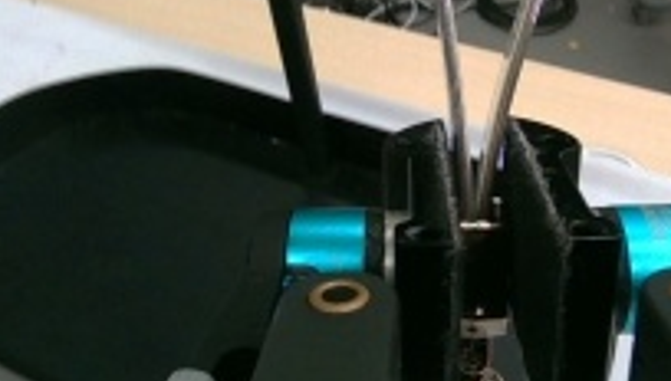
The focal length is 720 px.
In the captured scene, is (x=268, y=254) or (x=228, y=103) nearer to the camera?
(x=268, y=254)

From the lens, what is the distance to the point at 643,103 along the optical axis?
374 mm

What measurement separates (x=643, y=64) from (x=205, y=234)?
50.03 inches

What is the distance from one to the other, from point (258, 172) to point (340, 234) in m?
0.26

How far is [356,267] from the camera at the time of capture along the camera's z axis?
83mm

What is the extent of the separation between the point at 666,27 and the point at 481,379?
5.007ft

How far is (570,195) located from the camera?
0.274 ft

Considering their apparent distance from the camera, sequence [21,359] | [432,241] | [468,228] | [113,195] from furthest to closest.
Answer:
[113,195] → [21,359] → [468,228] → [432,241]

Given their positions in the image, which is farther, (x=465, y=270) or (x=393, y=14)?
(x=393, y=14)

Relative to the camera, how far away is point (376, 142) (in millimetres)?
316

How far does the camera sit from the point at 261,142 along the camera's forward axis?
1.144 ft

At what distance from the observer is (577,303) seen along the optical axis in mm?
77

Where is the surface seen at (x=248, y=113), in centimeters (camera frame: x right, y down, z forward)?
(-4.0, -3.7, 34.6)

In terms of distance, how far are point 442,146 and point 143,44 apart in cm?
35.1

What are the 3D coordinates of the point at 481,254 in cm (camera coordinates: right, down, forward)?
(2.1, 0.9, 10.0)

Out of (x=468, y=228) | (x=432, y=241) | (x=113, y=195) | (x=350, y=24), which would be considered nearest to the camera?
(x=432, y=241)

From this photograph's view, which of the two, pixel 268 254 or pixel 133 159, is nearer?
pixel 268 254

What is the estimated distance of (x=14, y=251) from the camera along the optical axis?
321mm

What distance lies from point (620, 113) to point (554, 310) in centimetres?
32.3

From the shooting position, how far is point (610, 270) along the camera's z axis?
0.07m

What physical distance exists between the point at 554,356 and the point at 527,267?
1.3cm

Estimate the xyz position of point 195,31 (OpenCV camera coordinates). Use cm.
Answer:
(-8.5, -9.9, 44.8)

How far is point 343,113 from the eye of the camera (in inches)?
14.40
